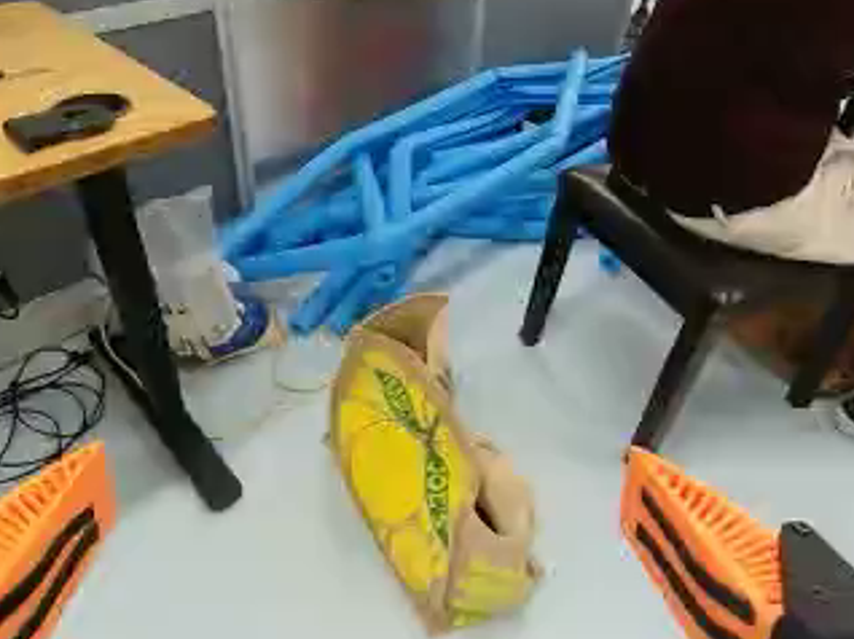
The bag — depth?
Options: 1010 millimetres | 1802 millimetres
1010 millimetres
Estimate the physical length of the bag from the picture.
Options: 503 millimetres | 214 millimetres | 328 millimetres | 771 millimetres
503 millimetres
